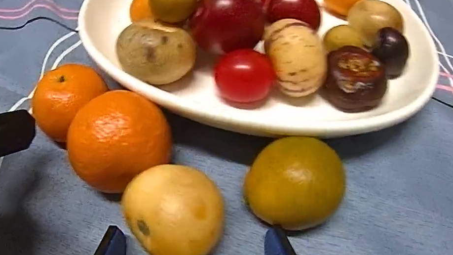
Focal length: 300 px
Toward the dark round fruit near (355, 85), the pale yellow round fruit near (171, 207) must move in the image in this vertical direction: up.
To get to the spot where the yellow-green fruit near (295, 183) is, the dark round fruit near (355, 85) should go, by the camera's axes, 0.048 m to the left, 0.047 m down and 0.035 m back.
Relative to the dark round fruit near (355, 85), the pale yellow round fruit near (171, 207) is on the left in the image.
